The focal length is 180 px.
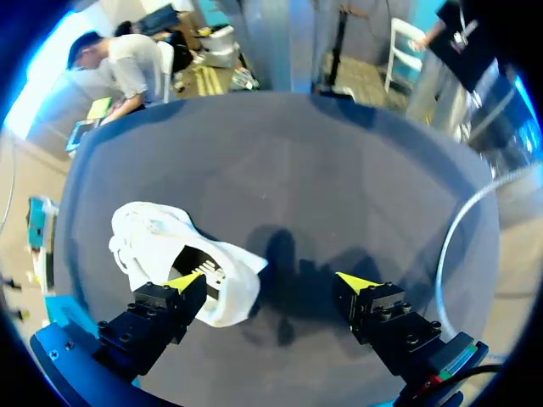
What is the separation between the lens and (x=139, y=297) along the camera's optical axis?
61 millimetres

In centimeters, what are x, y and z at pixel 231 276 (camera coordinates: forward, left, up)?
(15.5, 3.6, -6.4)

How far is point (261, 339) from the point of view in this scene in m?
0.217

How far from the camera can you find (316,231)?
9.86 inches

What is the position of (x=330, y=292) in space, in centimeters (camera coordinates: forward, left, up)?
(22.6, -8.7, -12.2)

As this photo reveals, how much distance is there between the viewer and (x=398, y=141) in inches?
10.74

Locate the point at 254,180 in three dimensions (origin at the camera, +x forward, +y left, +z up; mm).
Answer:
(278, 25, 43)

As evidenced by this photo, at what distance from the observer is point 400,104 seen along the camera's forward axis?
118.3 cm

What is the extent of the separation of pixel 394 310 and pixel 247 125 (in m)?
0.333

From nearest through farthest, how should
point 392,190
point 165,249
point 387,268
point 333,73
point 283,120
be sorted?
point 165,249 < point 387,268 < point 392,190 < point 283,120 < point 333,73

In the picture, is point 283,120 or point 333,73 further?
point 333,73

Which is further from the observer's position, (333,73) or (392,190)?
(333,73)

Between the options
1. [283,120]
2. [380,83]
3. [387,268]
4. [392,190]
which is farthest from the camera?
[380,83]

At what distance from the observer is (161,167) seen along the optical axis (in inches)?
12.06

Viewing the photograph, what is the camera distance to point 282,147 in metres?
0.288

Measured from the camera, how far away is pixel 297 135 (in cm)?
29.1

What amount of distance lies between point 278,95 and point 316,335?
43.9 centimetres

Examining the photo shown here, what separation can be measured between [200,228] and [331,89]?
3.372ft

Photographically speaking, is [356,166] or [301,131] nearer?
[356,166]

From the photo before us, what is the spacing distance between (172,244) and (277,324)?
181 millimetres

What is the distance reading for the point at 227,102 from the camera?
1.077 ft

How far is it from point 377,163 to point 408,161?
7.9cm

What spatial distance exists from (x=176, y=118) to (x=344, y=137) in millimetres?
361
